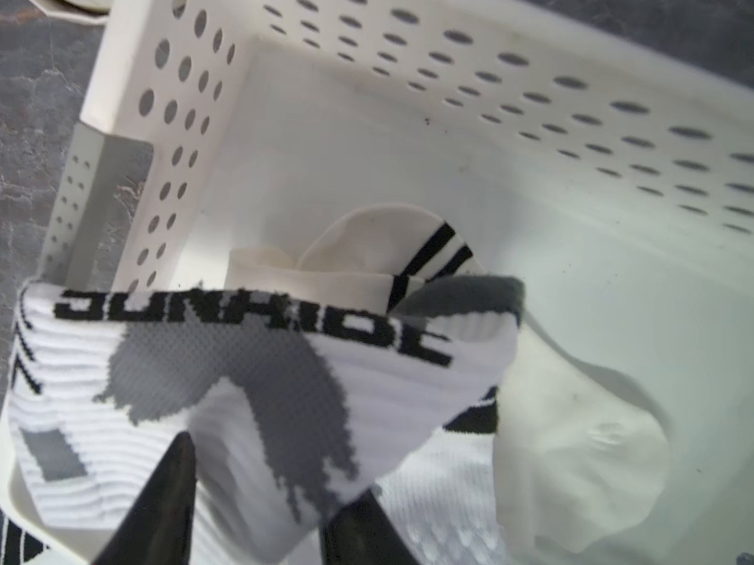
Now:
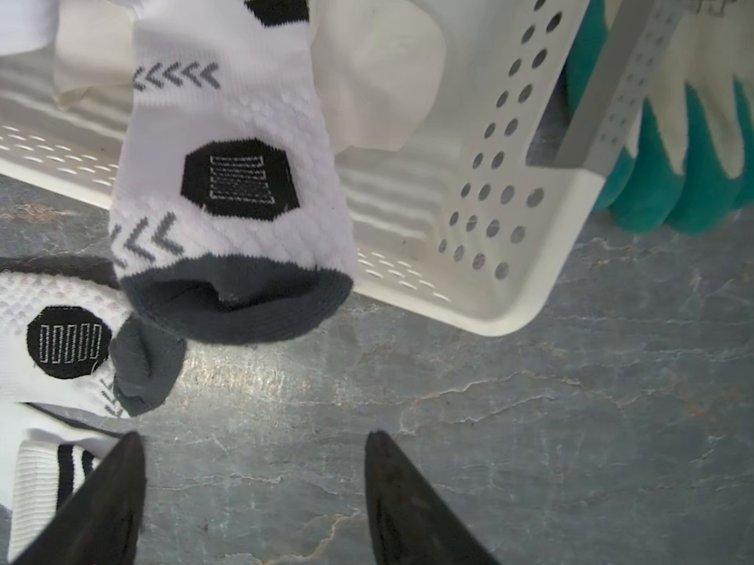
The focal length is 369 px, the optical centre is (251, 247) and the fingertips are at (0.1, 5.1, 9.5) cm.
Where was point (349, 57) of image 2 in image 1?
[536, 438]
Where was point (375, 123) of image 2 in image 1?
[559, 522]
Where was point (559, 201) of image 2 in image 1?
out of view
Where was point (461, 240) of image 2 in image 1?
out of view
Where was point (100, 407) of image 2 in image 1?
out of view
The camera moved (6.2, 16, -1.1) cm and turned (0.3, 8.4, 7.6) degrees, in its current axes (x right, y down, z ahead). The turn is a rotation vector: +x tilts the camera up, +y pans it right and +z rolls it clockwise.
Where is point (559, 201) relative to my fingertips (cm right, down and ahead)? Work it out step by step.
Same point in image 1: out of view, so can't triangulate
Estimated depth: about 13.3 cm
Right of the camera: about 11.1 cm
Down from the camera: about -1.5 cm
Offset = (right, down, depth) - fingertips = (11.1, -1.5, 13.3) - (0.1, 5.1, 9.5) = (11.0, -6.6, 3.8) cm
Would the fingertips close on that exact spot? no
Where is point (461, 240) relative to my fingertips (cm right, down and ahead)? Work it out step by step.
Same point in image 1: out of view, so can't triangulate
Estimated depth: about 17.9 cm
Right of the camera = (x - centre x) * depth / focal length = (461 - 251) * 17.9 / 369 = 10.2 cm
Down from the camera = (y - centre y) * depth / focal length = (240 - 247) * 17.9 / 369 = -0.3 cm
Offset = (right, down, depth) - fingertips = (10.2, -0.3, 17.9) - (0.1, 5.1, 9.5) = (10.1, -5.4, 8.4) cm
Would the fingertips close on that exact spot? no
